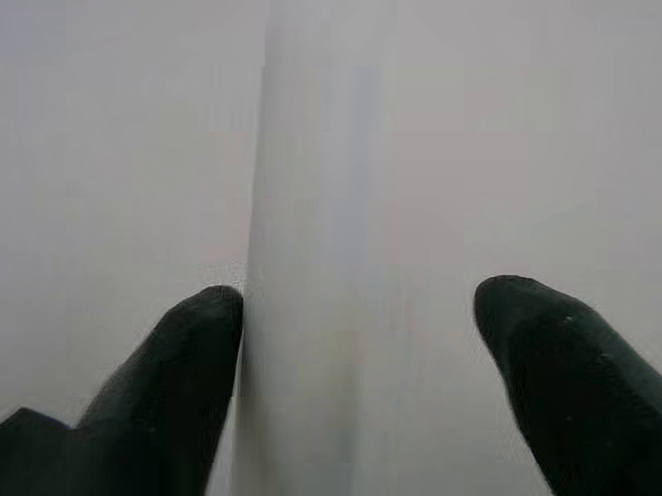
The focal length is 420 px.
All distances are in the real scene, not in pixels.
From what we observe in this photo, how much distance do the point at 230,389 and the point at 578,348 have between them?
0.07 metres

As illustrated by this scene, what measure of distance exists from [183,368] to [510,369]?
0.06m

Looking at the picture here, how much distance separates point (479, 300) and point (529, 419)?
3.0 centimetres

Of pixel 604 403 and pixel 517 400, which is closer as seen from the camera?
pixel 604 403

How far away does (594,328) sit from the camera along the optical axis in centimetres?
7.0

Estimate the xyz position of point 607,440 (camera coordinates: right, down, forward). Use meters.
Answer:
(0.040, 0.028, 0.061)

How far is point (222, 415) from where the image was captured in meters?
0.08

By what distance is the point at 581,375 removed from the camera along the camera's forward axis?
6.5cm

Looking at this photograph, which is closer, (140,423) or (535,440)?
(140,423)

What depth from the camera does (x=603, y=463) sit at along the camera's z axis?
0.203ft

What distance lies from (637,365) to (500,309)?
29mm

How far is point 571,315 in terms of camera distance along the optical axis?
73 mm

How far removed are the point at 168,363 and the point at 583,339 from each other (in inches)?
2.63

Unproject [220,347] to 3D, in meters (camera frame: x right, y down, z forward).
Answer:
(-0.022, 0.019, 0.081)

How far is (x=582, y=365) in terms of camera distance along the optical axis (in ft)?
0.22

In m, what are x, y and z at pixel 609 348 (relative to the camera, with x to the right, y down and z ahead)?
(0.043, 0.016, 0.066)

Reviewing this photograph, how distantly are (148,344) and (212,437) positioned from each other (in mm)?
20

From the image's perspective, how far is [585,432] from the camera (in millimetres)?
65

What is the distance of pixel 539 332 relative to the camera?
75 mm

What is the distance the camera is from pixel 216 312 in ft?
0.27
